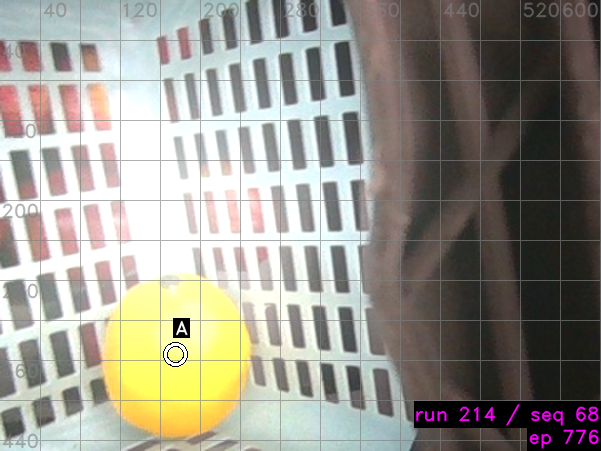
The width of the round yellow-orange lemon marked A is 63 millimetres.
